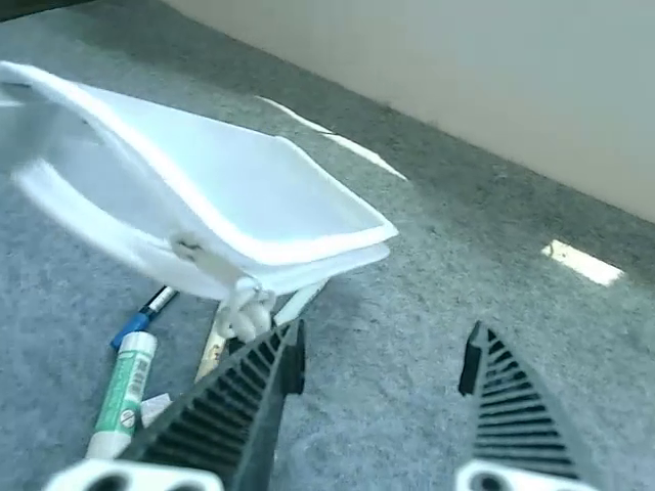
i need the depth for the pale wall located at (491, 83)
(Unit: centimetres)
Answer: 47.0 cm.
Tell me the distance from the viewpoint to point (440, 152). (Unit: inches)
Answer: 19.0 in.
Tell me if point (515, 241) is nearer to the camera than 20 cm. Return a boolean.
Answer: False
